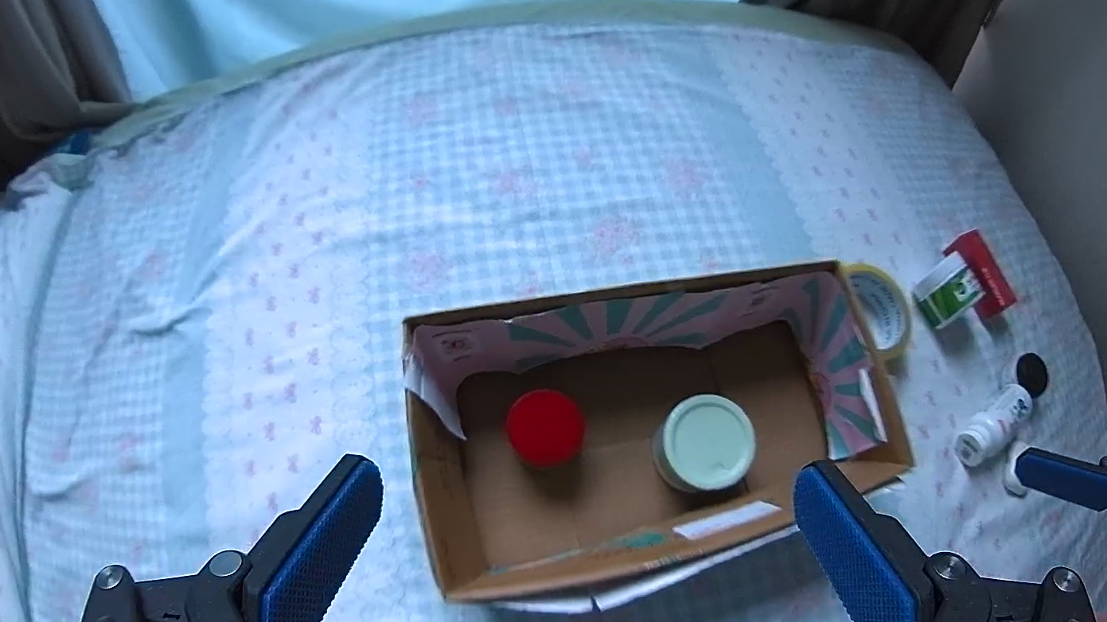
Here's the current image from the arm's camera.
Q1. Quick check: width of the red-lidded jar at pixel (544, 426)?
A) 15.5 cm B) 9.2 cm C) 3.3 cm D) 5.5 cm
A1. D

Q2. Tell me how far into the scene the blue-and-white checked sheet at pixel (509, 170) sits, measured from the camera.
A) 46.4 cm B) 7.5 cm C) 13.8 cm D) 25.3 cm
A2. A

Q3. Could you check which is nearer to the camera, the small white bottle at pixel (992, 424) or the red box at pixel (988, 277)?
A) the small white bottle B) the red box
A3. A

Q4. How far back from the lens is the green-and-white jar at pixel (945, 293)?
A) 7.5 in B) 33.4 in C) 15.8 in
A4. C

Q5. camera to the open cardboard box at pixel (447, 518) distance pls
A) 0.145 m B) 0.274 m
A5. B

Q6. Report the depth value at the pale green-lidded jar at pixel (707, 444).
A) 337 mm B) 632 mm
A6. A

